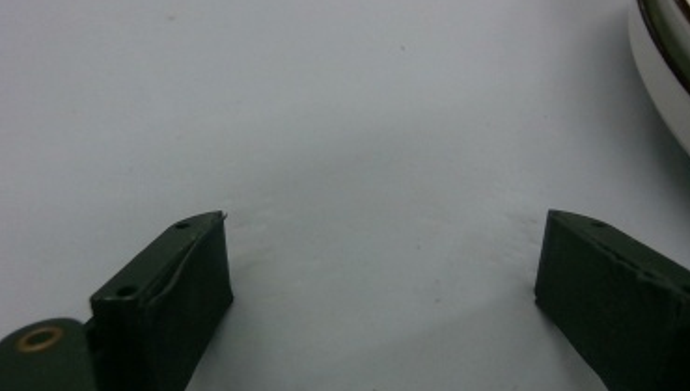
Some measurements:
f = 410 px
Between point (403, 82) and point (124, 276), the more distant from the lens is point (403, 82).
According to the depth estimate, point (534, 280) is 9 centimeters from the camera.
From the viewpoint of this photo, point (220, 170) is 13 centimeters away.
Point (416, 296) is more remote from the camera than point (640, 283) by 4 centimeters.
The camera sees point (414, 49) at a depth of 15 centimeters.
